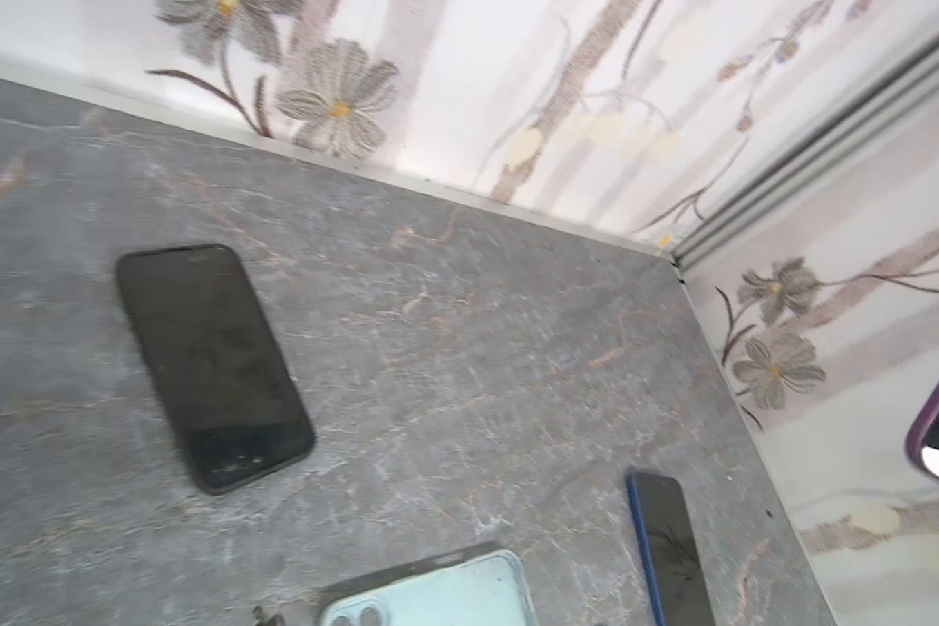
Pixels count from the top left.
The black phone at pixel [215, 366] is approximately 7.6 cm in width.
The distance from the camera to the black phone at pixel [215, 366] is 28.4 cm.
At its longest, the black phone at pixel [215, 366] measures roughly 15.2 cm.
